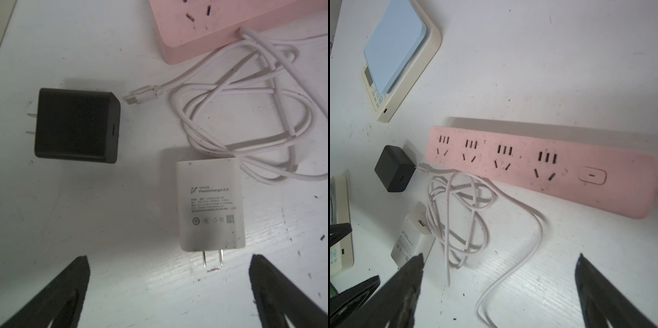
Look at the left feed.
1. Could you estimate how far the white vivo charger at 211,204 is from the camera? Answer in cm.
12.8
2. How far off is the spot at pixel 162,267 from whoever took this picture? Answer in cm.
15.2
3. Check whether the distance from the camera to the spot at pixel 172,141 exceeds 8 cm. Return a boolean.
True
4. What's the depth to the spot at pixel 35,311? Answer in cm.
6.4
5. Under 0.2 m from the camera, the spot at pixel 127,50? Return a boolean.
True
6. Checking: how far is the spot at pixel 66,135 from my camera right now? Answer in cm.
12.9
